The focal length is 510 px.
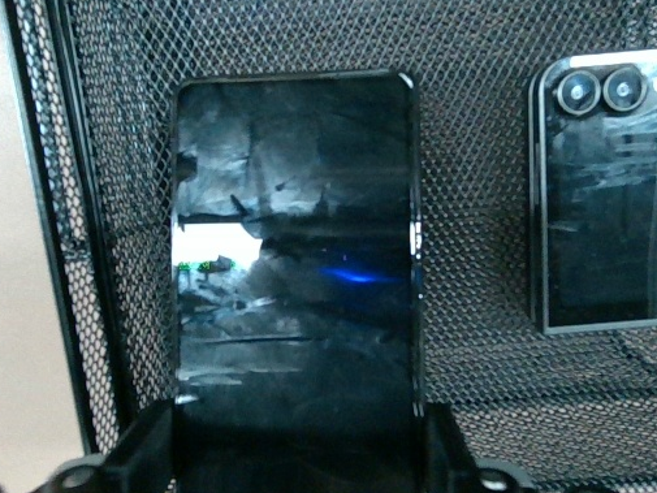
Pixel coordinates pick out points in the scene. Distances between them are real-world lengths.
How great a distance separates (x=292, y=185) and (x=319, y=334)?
0.044m

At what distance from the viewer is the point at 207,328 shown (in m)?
0.147

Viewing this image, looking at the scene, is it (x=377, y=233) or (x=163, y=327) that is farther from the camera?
(x=163, y=327)

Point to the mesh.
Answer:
(310, 3)

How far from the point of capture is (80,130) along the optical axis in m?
0.153

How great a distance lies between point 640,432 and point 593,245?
117 millimetres

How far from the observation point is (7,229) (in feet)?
0.960

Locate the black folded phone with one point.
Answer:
(647, 198)

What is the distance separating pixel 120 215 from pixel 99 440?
0.242 ft

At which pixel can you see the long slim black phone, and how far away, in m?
(297,263), 0.147 m

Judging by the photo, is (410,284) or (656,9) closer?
(410,284)

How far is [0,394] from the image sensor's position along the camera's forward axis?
1.024 ft

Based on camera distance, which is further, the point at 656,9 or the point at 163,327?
the point at 656,9

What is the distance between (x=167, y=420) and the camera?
14.6cm

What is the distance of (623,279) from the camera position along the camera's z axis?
150 mm

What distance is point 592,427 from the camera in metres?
0.221

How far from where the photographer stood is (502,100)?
270 mm

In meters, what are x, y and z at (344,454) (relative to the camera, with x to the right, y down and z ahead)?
(0.004, 0.058, 0.141)

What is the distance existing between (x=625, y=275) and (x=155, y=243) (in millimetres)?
168

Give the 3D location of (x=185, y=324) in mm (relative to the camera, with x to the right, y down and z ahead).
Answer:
(-41, 23, 147)
